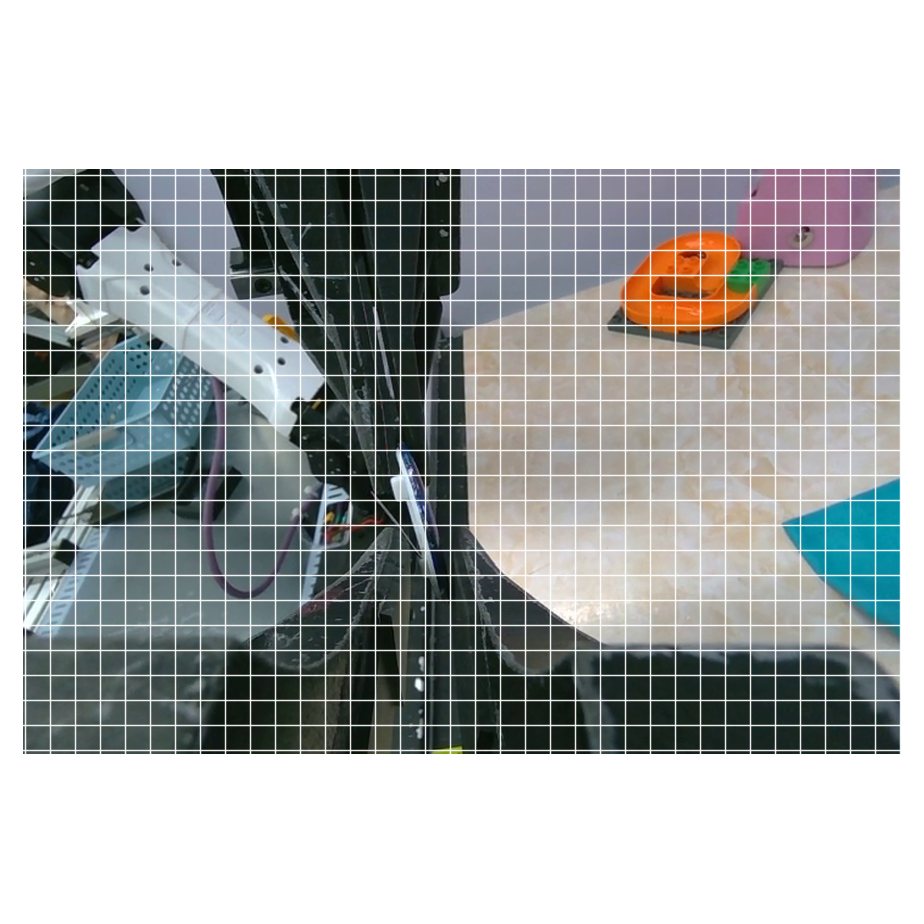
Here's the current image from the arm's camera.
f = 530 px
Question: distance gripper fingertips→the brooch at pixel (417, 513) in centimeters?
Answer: 2.3 centimetres

